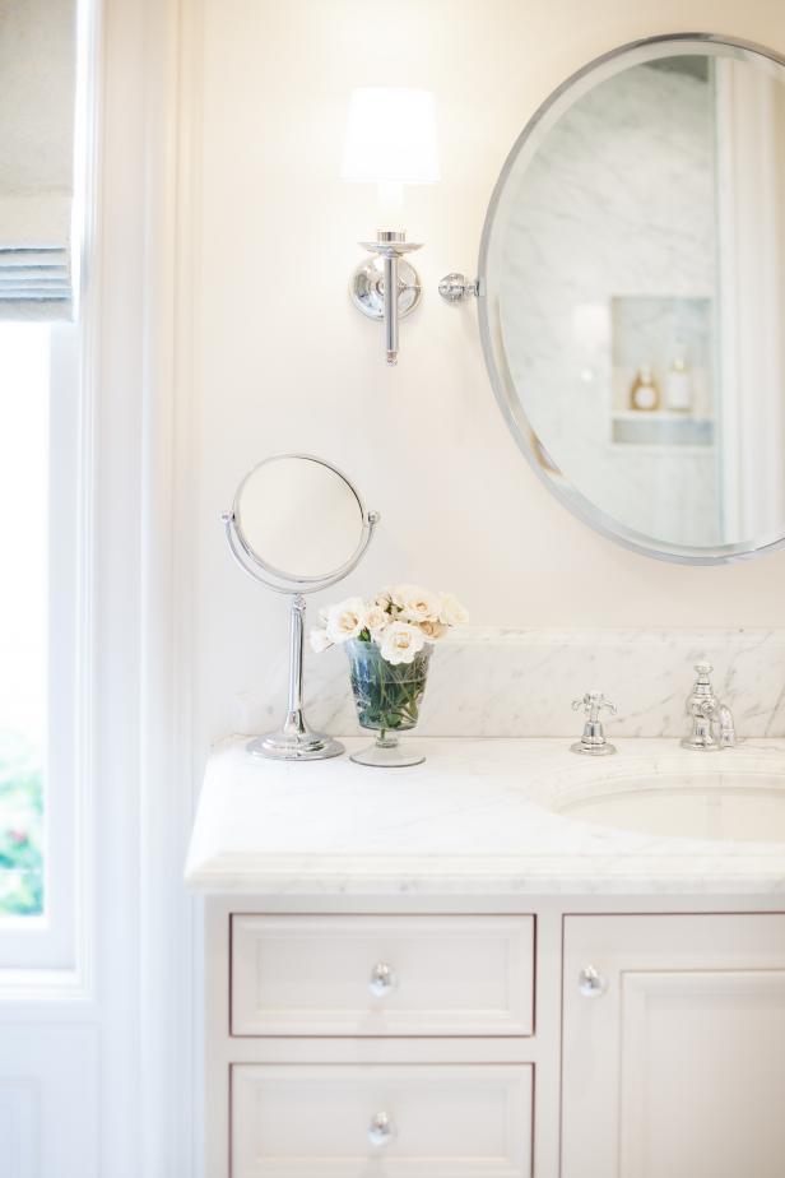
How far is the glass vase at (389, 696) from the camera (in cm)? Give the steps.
Edges: (372, 641), (372, 767)
Real size ≈ 16.3 cm
Size in pixels = 767 - 641 = 126 px
Focal length ≈ 1110 px
Distance from the camera = focal length × real size / size in pixels = 1110 × 16.3 / 126 = 143.6 cm
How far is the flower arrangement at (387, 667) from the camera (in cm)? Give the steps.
Edges: (393, 588), (393, 768)
Real size ≈ 23.1 cm
Size in pixels = 768 - 588 = 180 px
Distance from the camera = focal length × real size / size in pixels = 1110 × 23.1 / 180 = 142.4 cm
